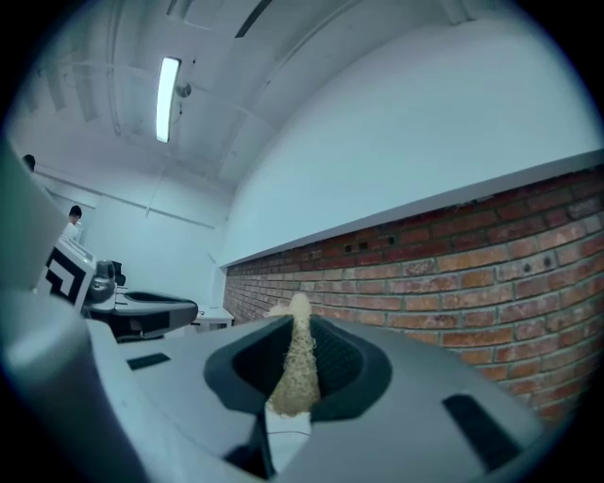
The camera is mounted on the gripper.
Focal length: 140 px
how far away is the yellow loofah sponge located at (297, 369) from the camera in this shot The camera is 8.8 cm from the yellow loofah sponge located at (297, 369).
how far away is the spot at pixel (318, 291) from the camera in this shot The camera is 69.7 cm from the spot at pixel (318, 291).
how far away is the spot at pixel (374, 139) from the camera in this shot The camera is 46.6 cm from the spot at pixel (374, 139).
